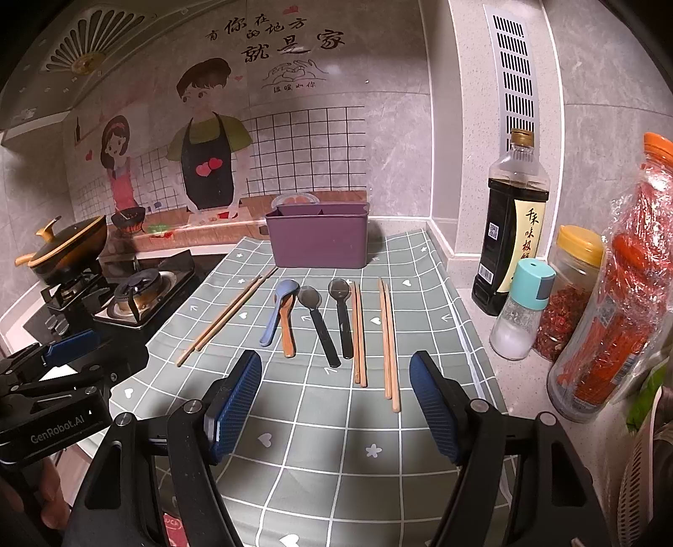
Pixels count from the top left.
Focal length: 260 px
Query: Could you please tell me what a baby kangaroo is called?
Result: A joey
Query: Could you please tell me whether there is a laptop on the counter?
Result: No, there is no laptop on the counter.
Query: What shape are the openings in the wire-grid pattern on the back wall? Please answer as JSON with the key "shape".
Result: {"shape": "square"}
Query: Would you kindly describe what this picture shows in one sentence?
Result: A kitchen counter with a grid-patterned cover holds spoons, chopsticks and a purple container, with a stove on the left, bottles and jars on the right, and black gripper jaws in the foreground.
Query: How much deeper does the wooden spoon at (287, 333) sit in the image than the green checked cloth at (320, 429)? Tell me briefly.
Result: Close to 113 mm.
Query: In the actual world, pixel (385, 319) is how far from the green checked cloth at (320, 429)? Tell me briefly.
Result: About 172 mm, straight-line.
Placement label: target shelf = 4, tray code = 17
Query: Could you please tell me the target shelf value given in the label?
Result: Shelf 4
